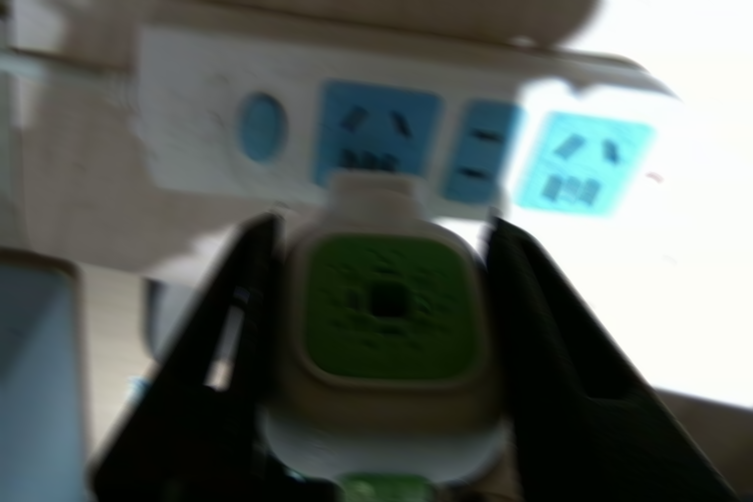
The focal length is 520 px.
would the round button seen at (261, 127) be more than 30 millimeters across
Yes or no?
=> No.
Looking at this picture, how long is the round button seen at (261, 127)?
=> About 20 millimeters.
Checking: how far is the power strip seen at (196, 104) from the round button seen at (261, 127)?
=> About 20 millimeters.
